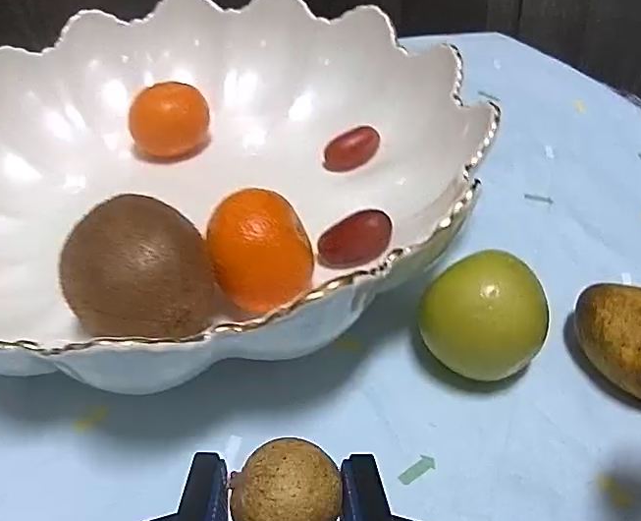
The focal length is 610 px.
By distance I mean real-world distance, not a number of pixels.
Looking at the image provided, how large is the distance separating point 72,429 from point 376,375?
0.115 meters

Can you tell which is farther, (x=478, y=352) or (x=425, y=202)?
(x=425, y=202)

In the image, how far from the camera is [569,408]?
209mm

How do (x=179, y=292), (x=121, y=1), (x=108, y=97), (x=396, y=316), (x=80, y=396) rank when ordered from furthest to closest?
(x=121, y=1) → (x=108, y=97) → (x=396, y=316) → (x=80, y=396) → (x=179, y=292)

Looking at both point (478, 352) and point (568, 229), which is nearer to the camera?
point (478, 352)

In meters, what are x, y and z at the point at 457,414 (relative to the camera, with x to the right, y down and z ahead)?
(0.050, 0.055, 0.209)

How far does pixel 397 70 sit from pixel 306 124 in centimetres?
6.2

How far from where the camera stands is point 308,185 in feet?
0.991

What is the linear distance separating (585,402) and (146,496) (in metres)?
0.164

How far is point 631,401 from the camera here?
0.210 m

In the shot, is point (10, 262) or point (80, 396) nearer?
point (80, 396)

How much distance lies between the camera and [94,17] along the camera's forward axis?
335 mm

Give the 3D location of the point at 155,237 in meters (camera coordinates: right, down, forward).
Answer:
(-0.053, -0.008, 0.191)

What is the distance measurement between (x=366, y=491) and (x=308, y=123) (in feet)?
0.871

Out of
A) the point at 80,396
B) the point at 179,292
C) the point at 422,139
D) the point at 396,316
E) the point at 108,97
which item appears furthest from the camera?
the point at 108,97

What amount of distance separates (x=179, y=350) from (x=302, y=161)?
18.2 cm

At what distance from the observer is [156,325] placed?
0.613ft

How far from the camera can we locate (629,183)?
0.316 m

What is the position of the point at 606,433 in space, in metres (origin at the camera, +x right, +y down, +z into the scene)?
(0.107, 0.061, 0.200)

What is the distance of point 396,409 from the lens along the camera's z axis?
0.693ft

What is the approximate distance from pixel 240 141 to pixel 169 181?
0.166 feet

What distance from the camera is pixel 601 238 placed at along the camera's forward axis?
28.1 centimetres

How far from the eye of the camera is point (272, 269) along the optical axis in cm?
21.3
